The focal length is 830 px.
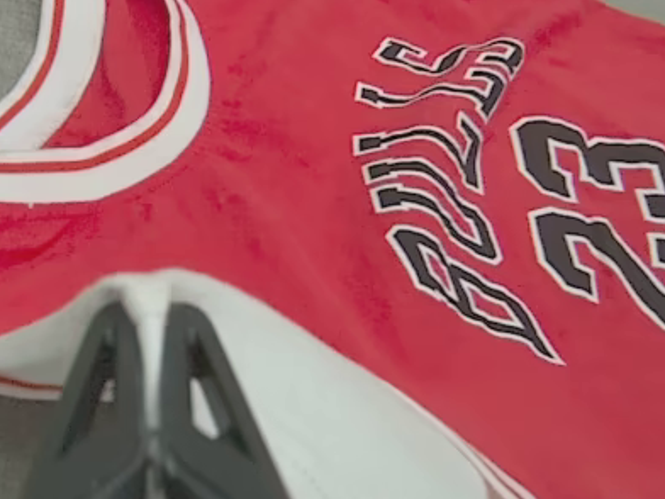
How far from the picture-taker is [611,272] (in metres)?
0.333

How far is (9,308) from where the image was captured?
218 mm

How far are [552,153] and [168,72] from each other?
0.528 ft

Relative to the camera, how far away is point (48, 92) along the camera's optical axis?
27.1 cm

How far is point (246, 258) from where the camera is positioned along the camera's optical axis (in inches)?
10.29

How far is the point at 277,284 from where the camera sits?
0.850 feet

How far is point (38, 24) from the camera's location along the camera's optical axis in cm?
29.3

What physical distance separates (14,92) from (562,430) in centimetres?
20.8

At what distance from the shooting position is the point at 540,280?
1.032 ft

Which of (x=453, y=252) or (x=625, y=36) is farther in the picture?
(x=625, y=36)

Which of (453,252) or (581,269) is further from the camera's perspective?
(581,269)

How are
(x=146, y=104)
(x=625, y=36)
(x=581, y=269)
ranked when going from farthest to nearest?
(x=625, y=36)
(x=581, y=269)
(x=146, y=104)

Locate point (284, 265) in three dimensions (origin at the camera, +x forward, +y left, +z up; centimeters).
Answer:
(26.2, 1.6, -0.5)

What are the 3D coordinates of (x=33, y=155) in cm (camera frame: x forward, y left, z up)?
(25.0, 9.3, 3.0)

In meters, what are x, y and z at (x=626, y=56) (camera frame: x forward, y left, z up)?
(0.422, -0.134, 0.090)

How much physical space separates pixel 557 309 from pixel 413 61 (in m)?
0.117

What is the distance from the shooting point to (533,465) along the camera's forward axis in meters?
0.261

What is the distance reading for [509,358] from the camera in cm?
28.5

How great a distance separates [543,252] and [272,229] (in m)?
0.112

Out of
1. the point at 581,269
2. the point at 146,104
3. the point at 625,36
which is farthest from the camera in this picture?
the point at 625,36

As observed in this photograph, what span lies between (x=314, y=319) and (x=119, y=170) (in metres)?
0.077

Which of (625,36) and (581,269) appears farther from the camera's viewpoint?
(625,36)

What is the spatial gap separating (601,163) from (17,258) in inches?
9.59
